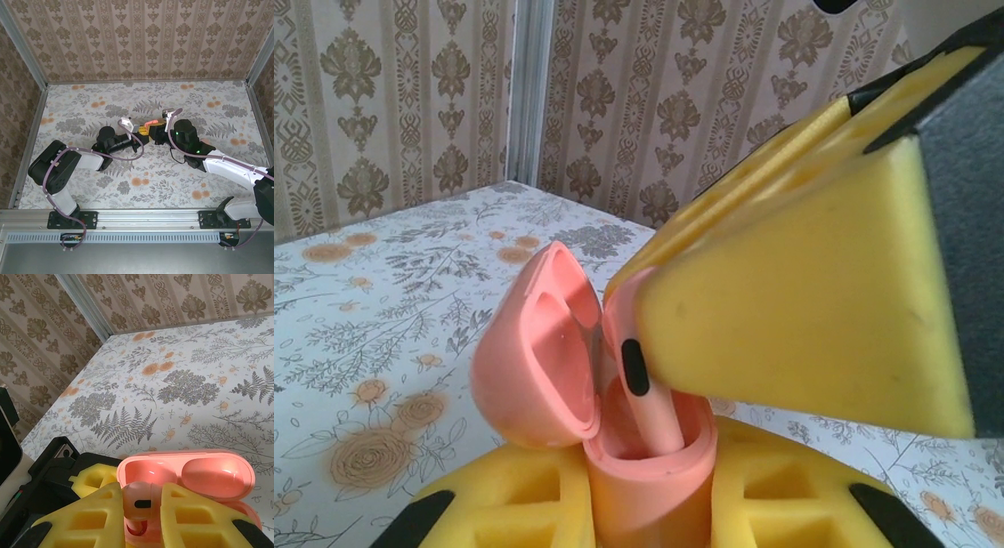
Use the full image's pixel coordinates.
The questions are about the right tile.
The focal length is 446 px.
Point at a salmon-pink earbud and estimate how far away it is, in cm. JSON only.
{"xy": [660, 415], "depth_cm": 6.5}
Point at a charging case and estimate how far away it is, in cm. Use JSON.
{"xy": [650, 485], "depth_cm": 6.1}
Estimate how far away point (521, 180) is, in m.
0.781
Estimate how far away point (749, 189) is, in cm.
8.5
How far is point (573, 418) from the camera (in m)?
0.060
